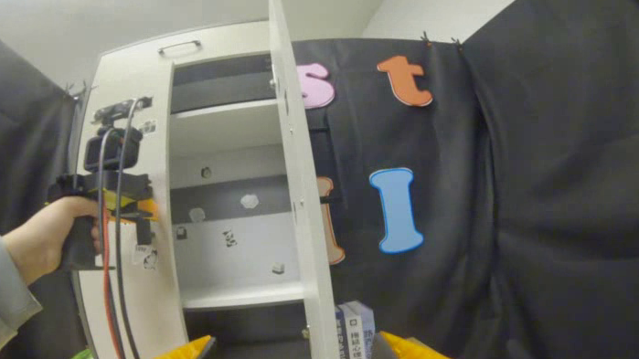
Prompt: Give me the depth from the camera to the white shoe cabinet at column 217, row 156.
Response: Depth: 0.889 m.

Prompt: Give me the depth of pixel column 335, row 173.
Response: Depth: 0.873 m.

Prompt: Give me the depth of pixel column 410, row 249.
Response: Depth: 0.883 m.

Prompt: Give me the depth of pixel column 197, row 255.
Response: Depth: 0.796 m.

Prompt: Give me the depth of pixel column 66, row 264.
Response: Depth: 0.202 m.

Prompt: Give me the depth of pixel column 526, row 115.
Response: Depth: 0.811 m.

